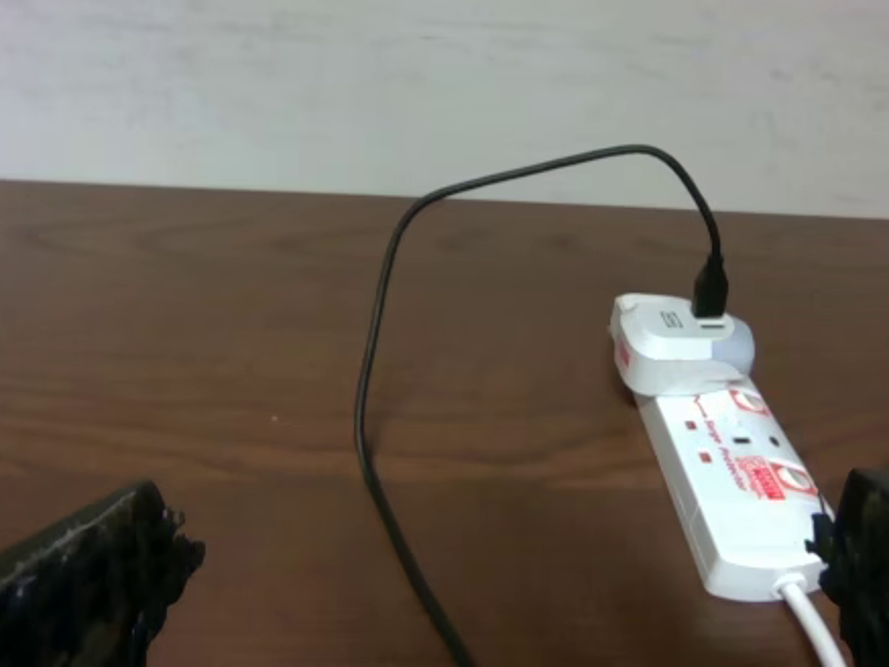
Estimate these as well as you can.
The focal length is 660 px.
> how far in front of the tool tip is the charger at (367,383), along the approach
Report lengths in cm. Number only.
23.5
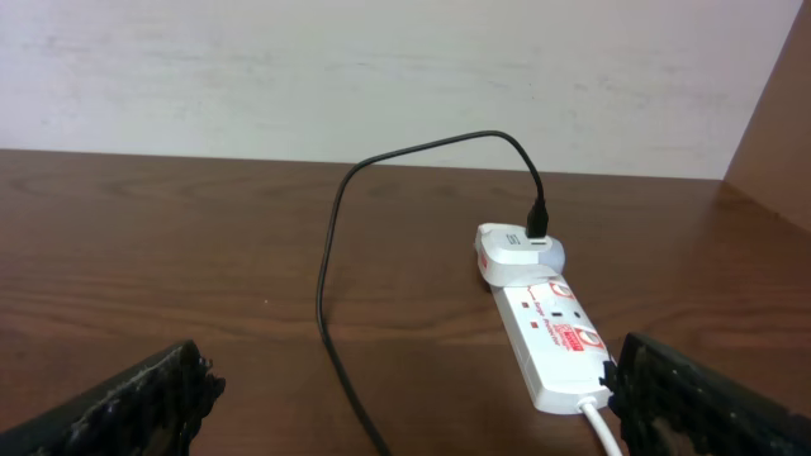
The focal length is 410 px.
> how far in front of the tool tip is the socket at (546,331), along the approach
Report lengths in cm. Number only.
17.0
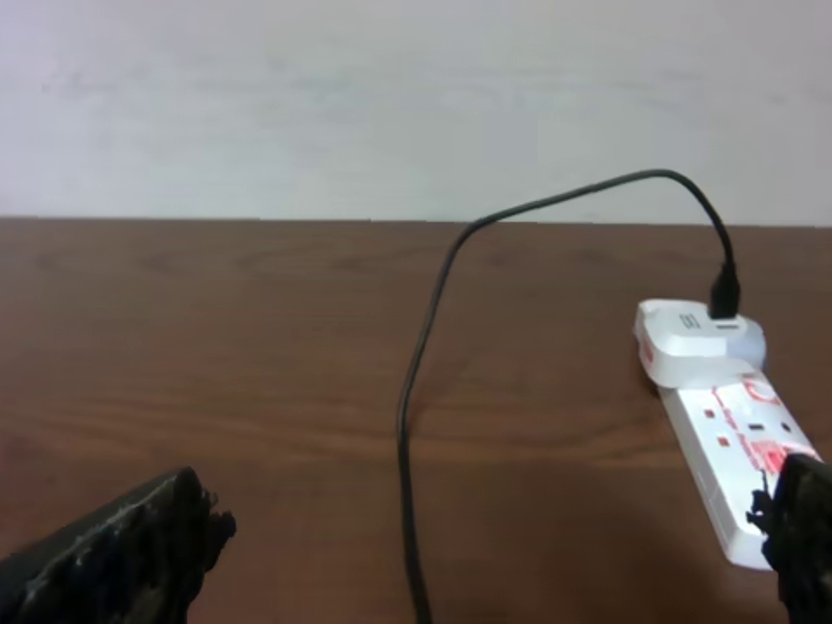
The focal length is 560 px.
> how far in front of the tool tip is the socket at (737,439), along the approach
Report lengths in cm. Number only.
17.0
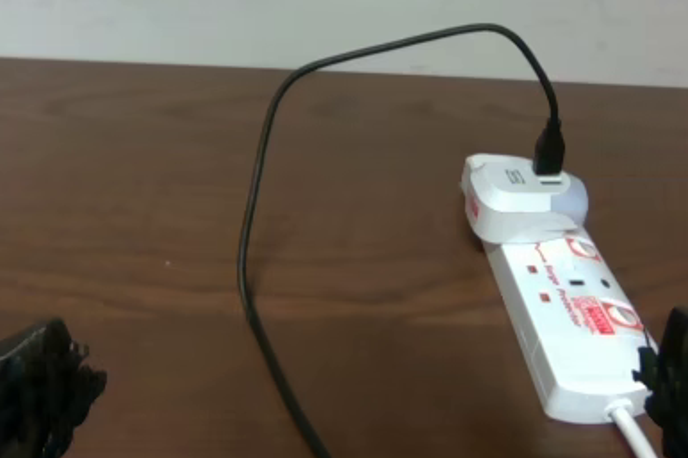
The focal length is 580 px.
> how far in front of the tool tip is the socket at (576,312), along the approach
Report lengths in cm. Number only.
16.4
